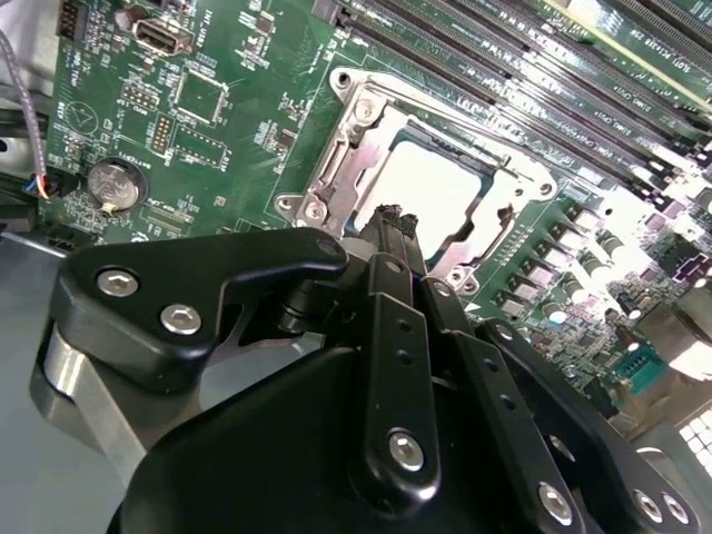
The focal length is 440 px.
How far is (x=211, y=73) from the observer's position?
0.527 feet

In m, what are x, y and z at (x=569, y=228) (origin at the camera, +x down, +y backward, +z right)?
(-0.015, -0.188, 0.092)

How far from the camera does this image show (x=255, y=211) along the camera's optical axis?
0.191m

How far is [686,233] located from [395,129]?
0.464 ft

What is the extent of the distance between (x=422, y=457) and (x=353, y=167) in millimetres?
126

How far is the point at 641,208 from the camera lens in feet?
0.617

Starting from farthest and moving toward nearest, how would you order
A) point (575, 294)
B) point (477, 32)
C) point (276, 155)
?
point (575, 294) → point (276, 155) → point (477, 32)

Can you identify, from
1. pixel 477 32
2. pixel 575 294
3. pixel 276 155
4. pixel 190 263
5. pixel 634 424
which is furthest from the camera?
pixel 634 424

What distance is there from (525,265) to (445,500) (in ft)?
0.506

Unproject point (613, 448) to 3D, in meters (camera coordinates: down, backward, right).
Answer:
(0.038, -0.089, 0.053)

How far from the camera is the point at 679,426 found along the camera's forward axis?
0.209 metres

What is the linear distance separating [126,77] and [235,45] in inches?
1.72

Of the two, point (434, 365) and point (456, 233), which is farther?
point (456, 233)

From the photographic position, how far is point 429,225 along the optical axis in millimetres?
183

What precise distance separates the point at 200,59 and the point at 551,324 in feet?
0.650

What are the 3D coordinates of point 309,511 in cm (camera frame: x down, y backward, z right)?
(3.3, -5.8, -0.6)

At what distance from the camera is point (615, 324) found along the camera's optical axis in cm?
22.2

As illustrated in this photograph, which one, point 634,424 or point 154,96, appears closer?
point 154,96

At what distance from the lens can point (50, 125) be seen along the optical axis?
0.562ft

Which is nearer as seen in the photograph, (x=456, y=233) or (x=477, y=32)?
(x=477, y=32)

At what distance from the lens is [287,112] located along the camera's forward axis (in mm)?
168

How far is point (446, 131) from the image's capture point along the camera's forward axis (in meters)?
0.168

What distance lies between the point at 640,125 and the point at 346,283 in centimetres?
13.6
